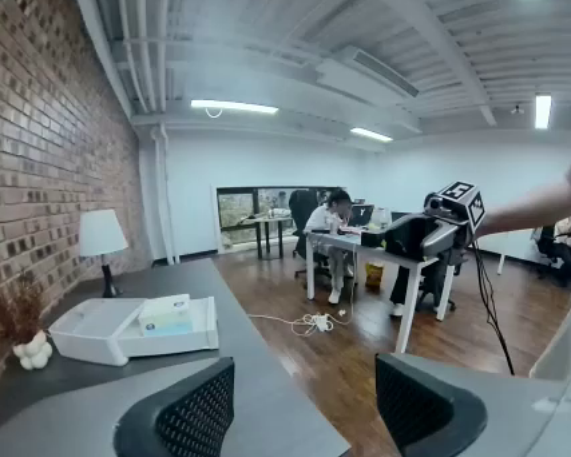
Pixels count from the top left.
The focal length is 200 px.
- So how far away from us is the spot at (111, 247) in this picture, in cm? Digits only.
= 66.4
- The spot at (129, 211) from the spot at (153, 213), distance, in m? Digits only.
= 1.264
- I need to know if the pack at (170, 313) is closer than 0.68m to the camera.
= Yes
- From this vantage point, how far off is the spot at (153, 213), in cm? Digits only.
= 347.4
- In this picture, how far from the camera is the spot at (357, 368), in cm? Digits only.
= 107.0
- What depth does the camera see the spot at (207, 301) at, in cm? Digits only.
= 56.3
